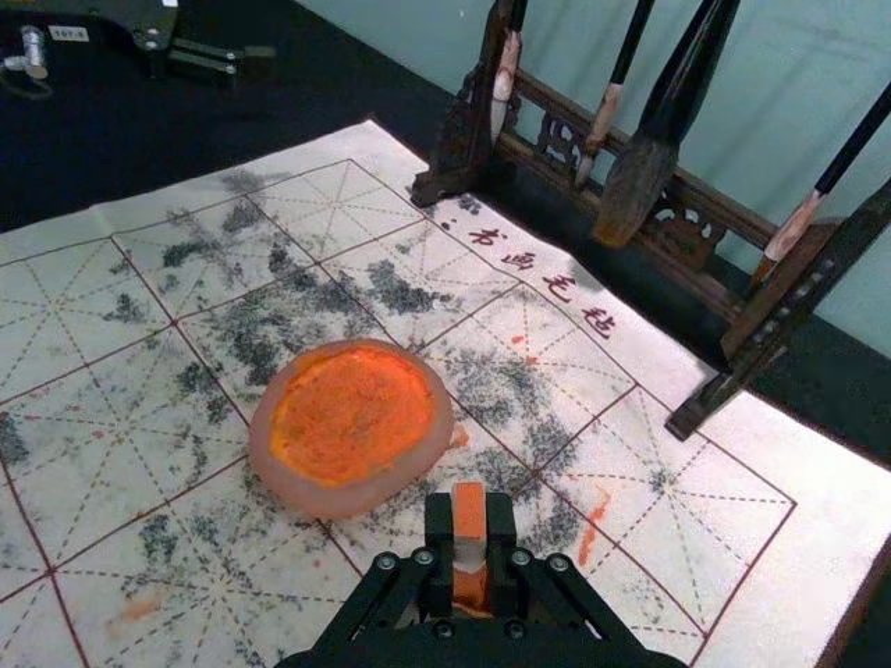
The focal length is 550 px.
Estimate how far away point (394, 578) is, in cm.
13.9
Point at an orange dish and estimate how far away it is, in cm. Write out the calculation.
Pixel: (354, 420)
Opposite edges: (271, 488), (423, 363)
Size in the image = √((423 - 271)² + (488 - 363)²) = 197 px
Actual size ≈ 10.0 cm
Depth = focal length × actual size / size in the image = 550 × 10.0 / 197 = 27.9 cm
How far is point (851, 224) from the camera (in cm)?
24.1
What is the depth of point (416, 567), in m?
0.141
